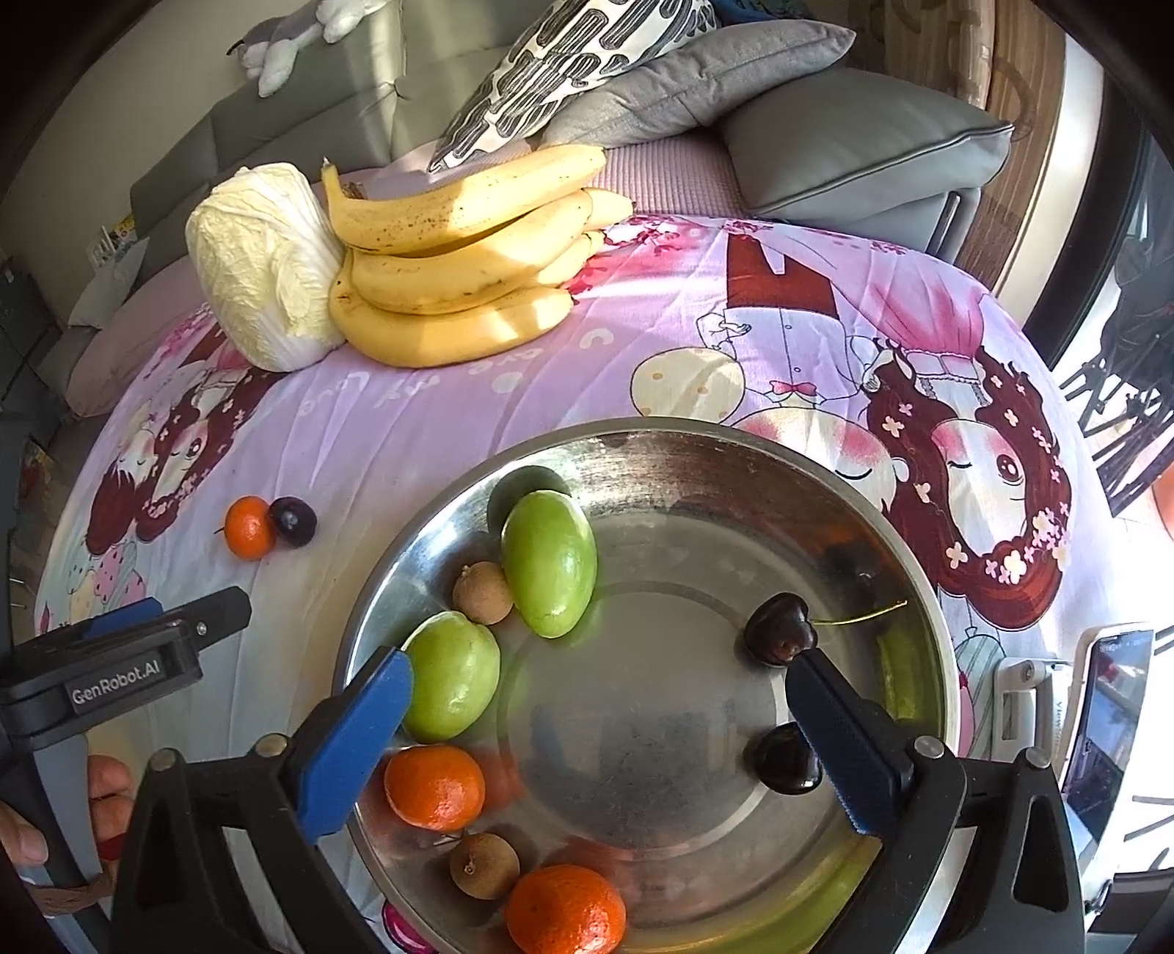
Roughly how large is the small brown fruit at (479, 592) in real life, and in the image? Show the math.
Real size ≈ 2.5 cm
Endpoints: (470, 566), (491, 624)
Apparent size = √((491 - 470)² + (624 - 566)²) = 62 px
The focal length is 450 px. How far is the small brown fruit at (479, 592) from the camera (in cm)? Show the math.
Depth = focal length × real size / apparent size = 450 × 2.5 / 62 = 18.1 cm
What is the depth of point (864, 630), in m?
0.153
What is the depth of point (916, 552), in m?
0.168
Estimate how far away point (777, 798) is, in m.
0.137
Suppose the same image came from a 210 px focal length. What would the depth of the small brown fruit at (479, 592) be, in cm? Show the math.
Depth = focal length × real size / apparent size = 210 × 2.5 / 62 = 8.5 cm
